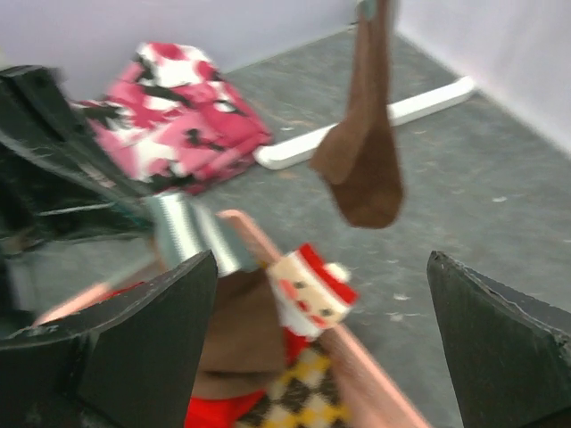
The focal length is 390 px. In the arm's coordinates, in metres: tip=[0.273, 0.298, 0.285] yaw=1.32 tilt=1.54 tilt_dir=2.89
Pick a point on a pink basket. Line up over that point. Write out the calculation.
Pink basket: at (381, 407)
Where the gripper would land: (324, 388)
Error right in the picture ≈ 0.050 m
Error up in the picture ≈ -0.008 m
Picture right, in the arm's axes = (cos(yaw), sin(yaw)) = (cos(1.32), sin(1.32)) = (0.248, 0.969)
Picture up, in the arm's axes = (-sin(yaw), cos(yaw)) = (-0.969, 0.248)
Move = error right × picture right + error up × picture up = 0.050 × (0.248, 0.969) + (-0.008) × (-0.969, 0.248) = (0.020, 0.046) m
Target = tip + move = (0.273, 0.298) + (0.020, 0.046) = (0.293, 0.344) m
Distance to move = √(0.020² + 0.046²) = 0.050 m
Already lined up (within 0.02 m)? 0.050 ≥ 0.02, so no
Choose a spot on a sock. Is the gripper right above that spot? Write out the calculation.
Sock: at (354, 160)
Where the gripper would land: (324, 388)
Error right in the picture ≈ 0.020 m
Error up in the picture ≈ 0.114 m
Picture right, in the arm's axes = (cos(yaw), sin(yaw)) = (cos(1.32), sin(1.32)) = (0.248, 0.969)
Picture up, in the arm's axes = (-sin(yaw), cos(yaw)) = (-0.969, 0.248)
Move = error right × picture right + error up × picture up = 0.020 × (0.248, 0.969) + 0.114 × (-0.969, 0.248) = (-0.106, 0.048) m
Target = tip + move = (0.273, 0.298) + (-0.106, 0.048) = (0.167, 0.346) m
Distance to move = √((-0.106)² + 0.048²) = 0.116 m
Lined up (within 0.02 m)? 0.116 ≥ 0.02, so no
